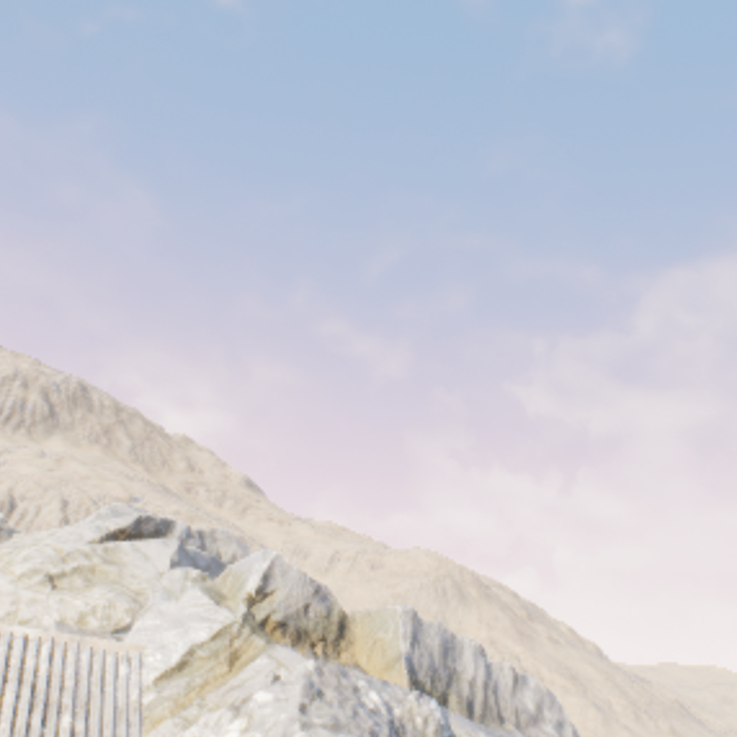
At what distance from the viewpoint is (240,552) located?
54025mm

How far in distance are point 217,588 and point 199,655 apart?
14.8ft

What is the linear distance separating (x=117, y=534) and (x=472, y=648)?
20651 millimetres

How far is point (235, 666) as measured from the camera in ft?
106

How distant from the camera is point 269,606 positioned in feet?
112

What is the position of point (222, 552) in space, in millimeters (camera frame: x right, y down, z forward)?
(-9292, 11955, 52363)

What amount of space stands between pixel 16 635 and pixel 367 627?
26041mm

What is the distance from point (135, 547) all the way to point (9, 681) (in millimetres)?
33493

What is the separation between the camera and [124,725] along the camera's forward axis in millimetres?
11155

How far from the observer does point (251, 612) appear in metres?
33.6

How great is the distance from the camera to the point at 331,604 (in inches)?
1425

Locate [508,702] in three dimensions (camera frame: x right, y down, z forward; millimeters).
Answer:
(6615, 15832, 38113)

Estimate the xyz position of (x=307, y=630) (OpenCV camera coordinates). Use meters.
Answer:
(-2.58, 11.28, 34.79)

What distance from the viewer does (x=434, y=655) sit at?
35.2 meters

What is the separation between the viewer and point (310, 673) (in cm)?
2583

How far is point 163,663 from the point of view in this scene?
3162 centimetres
